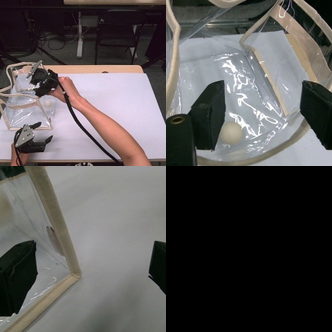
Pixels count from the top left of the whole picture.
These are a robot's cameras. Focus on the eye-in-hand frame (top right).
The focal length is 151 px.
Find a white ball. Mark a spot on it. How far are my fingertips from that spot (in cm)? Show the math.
Where the fingertips would meet: pixel (262, 91), depth ≈ 11.2 cm
White ball: pixel (232, 132), depth ≈ 29.5 cm
Forward = object depth - fingertip depth = 29.5 - 11.2 = 18.3 cm
Right of the fingertips ≈ -4.6 cm
Down from the fingertips ≈ 9.1 cm
Straight-line distance = √(forward² + right² + down²) = √(18.3² + (-4.6)² + 9.1²) = 20.9 cm
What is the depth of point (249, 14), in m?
1.400
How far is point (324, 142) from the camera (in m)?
0.074
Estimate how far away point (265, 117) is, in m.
0.329
